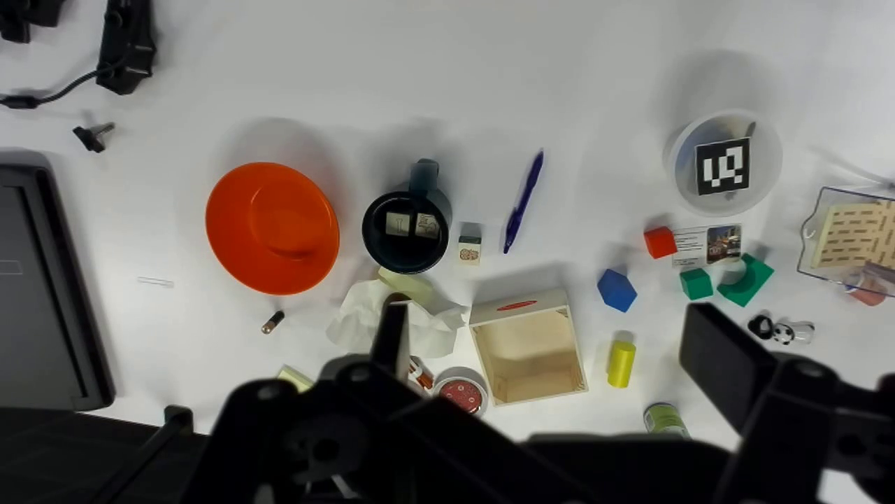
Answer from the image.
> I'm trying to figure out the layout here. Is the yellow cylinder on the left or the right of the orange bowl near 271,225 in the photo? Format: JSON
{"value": "right"}
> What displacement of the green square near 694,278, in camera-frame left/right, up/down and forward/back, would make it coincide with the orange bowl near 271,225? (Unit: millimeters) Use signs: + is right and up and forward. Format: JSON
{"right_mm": -562, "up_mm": 72, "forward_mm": 57}
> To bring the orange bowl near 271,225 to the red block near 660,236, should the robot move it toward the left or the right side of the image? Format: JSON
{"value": "right"}
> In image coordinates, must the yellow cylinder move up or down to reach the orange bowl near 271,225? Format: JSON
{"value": "up"}
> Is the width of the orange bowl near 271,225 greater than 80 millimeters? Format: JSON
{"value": true}
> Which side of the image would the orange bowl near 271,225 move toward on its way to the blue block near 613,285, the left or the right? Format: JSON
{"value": "right"}
